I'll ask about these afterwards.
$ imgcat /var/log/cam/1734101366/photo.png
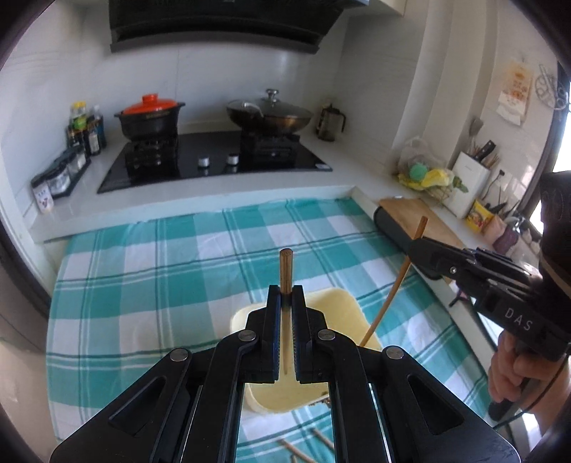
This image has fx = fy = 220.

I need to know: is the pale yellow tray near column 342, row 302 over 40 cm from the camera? No.
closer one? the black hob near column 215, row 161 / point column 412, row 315 Point column 412, row 315.
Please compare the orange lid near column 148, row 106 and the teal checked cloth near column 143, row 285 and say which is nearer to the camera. The teal checked cloth.
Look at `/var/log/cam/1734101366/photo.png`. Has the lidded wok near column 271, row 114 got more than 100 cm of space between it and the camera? No.
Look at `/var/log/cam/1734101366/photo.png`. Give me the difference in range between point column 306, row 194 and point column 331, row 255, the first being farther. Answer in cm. 12.7 cm.
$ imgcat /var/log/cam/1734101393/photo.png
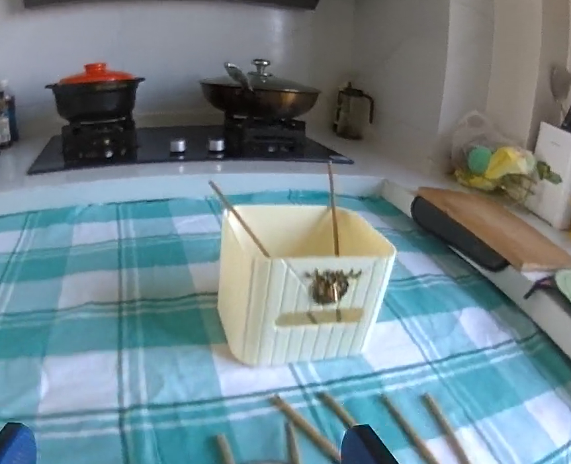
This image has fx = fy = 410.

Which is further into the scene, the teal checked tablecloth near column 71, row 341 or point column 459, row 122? Point column 459, row 122.
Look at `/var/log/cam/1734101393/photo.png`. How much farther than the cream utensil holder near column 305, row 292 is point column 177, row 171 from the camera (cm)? 40.9 cm.
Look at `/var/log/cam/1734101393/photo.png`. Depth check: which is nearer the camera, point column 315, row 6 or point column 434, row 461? Point column 434, row 461.
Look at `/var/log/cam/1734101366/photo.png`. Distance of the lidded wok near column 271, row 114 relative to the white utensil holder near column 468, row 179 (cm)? 76.9 cm.
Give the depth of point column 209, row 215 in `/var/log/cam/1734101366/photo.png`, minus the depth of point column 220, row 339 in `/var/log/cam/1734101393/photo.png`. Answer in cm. 9.9 cm.
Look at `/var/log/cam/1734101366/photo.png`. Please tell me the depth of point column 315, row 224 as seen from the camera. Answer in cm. 57.7 cm.
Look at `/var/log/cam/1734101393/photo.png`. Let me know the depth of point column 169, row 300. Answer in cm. 47.8 cm.
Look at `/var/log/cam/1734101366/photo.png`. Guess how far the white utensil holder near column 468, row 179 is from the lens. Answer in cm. 61.5 cm.
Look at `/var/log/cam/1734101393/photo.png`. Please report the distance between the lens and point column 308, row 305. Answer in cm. 38.2 cm.
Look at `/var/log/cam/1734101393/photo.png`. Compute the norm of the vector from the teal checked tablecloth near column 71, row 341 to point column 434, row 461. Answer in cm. 38.7 cm.
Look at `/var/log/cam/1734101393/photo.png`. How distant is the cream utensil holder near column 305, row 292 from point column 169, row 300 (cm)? 19.3 cm.
